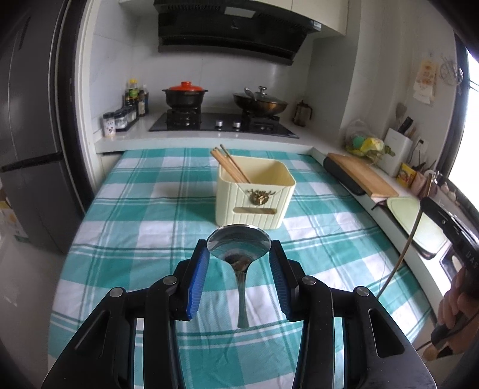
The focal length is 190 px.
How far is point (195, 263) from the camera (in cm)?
8.9
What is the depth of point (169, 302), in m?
0.064
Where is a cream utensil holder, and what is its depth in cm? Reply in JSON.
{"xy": [260, 203], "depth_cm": 37.7}
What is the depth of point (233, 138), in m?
0.760
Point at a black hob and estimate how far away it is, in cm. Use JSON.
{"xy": [172, 120], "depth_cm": 85.0}
